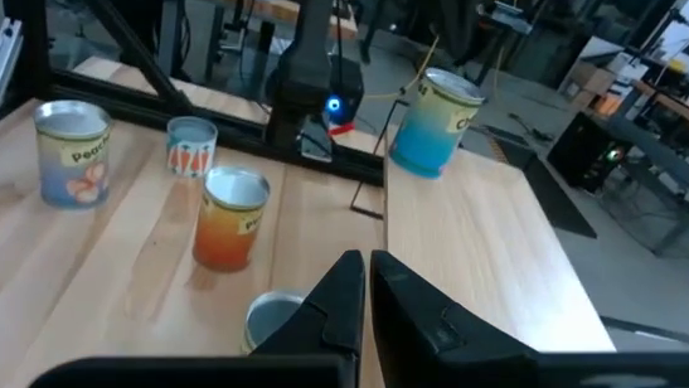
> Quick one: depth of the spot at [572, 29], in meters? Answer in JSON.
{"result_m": 5.056}
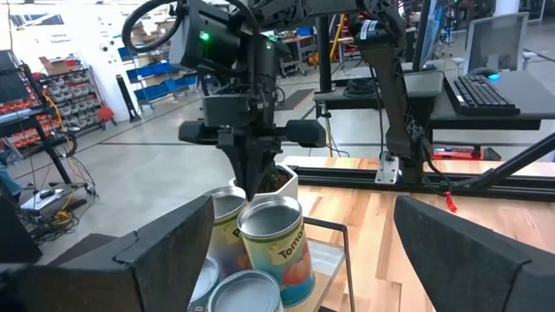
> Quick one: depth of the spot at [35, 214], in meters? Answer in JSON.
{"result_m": 2.545}
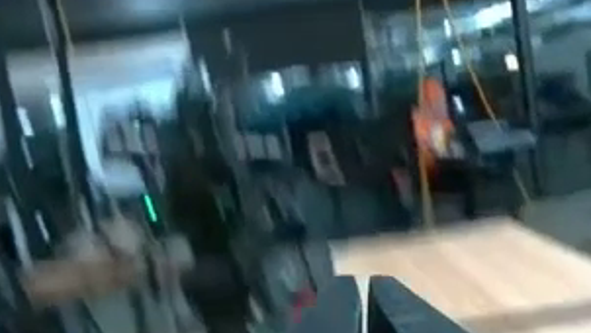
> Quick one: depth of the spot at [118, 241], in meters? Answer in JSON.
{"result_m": 2.006}
